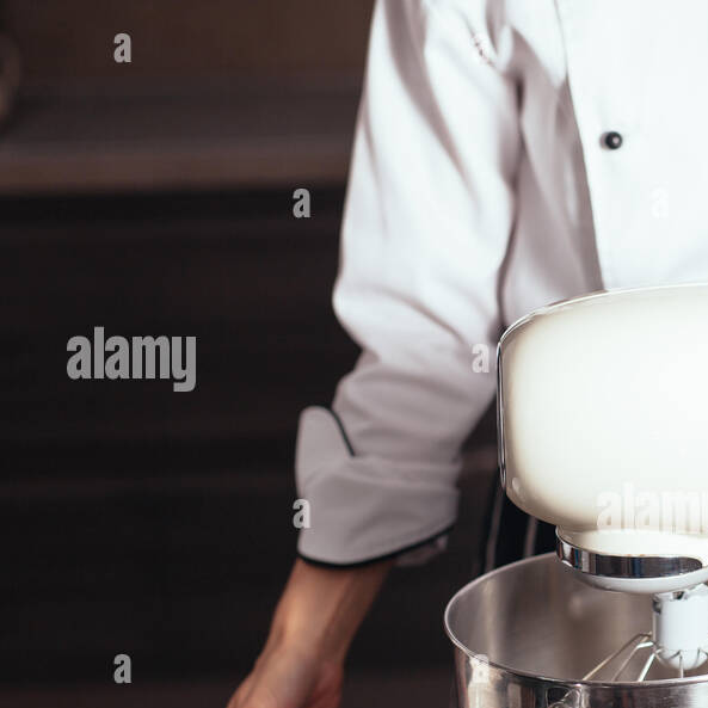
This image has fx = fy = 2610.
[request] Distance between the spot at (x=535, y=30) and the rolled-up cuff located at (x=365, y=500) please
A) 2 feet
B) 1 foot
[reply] B)
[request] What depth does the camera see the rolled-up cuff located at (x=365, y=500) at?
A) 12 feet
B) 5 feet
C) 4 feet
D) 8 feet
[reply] B)
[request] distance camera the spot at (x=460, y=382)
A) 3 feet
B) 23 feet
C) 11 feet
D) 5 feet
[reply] D)
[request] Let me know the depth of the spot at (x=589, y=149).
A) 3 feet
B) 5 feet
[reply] B)
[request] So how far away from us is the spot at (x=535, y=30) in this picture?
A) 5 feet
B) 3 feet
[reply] A)
